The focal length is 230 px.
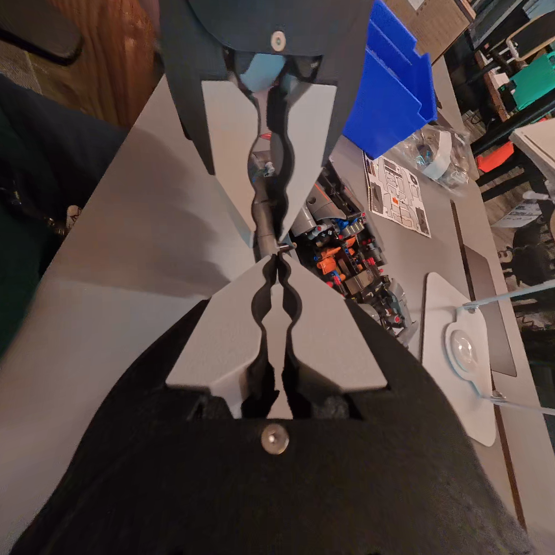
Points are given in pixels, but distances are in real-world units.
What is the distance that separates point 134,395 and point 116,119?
2.345 feet

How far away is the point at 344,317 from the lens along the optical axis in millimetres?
86

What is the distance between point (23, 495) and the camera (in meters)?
0.128

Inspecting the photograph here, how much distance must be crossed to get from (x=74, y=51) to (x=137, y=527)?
0.481m

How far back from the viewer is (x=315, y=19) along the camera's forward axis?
9.6 centimetres

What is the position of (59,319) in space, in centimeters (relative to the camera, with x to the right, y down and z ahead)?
(-14.8, 2.9, 15.8)

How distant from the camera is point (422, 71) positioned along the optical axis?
16.31 inches

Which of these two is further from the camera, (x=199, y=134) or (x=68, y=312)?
(x=68, y=312)

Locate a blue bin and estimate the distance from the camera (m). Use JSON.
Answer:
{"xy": [387, 90], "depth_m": 0.324}

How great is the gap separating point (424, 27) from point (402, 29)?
290mm

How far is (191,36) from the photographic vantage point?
0.299ft

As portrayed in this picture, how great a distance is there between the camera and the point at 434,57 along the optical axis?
1.970ft

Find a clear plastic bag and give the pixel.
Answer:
[435, 156]

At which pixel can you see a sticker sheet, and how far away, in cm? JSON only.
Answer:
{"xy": [396, 192], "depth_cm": 42.9}

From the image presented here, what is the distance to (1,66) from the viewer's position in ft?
2.471

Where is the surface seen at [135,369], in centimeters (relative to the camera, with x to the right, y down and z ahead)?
(-4.1, 2.7, 6.7)

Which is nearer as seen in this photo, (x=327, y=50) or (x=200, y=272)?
(x=327, y=50)

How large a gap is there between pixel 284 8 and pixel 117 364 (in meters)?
0.217

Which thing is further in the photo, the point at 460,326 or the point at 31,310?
the point at 460,326

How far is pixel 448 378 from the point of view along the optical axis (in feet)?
1.087
